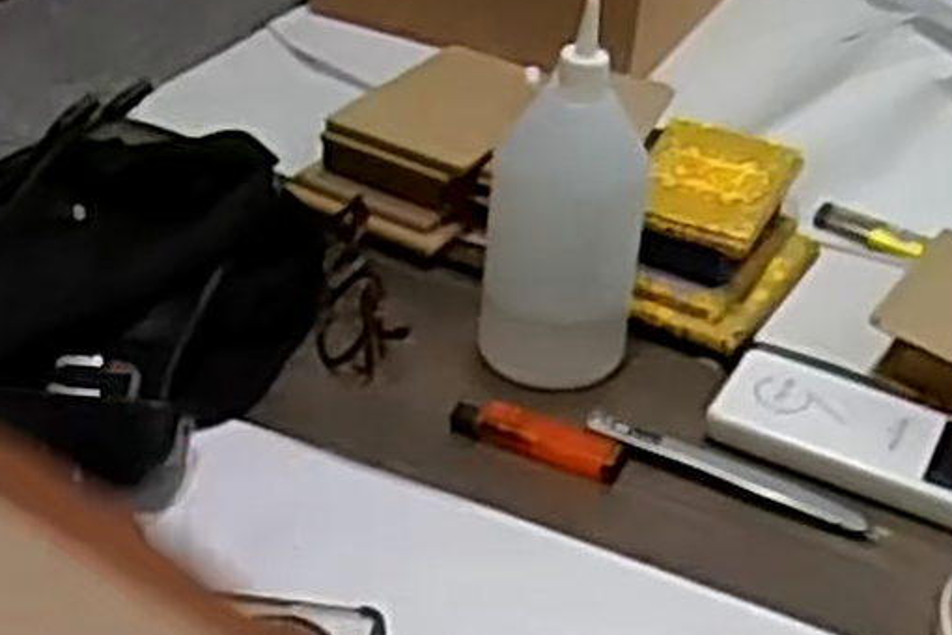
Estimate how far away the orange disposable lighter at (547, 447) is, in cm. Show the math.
Edges: (452, 409), (622, 466)
Physical size ≈ 8.8 cm
Size in pixels = √((622 − 452)² + (466 − 409)²) = 179 px
Focal length ≈ 1460 px
Depth = focal length × physical size ÷ size in pixels = 1460 × 8.8 ÷ 179 = 71.8 cm
